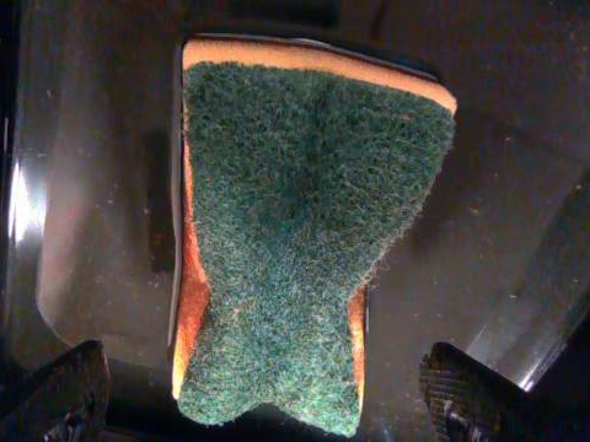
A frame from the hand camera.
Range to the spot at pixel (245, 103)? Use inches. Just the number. 3.3
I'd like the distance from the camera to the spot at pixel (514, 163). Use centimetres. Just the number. 11.3
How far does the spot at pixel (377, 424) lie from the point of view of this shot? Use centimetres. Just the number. 15.2
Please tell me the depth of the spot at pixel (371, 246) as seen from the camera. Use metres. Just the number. 0.095
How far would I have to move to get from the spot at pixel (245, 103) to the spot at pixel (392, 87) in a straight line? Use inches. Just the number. 1.2
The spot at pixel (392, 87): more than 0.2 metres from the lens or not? No
